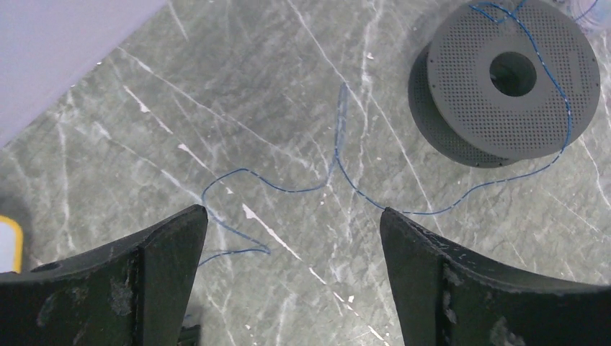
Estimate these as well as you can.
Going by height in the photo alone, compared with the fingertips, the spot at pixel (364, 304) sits lower.
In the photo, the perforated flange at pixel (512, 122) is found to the right of the gripper.
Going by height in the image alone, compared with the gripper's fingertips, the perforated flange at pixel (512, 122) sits higher.
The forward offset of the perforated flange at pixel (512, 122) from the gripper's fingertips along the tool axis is 185 millimetres.
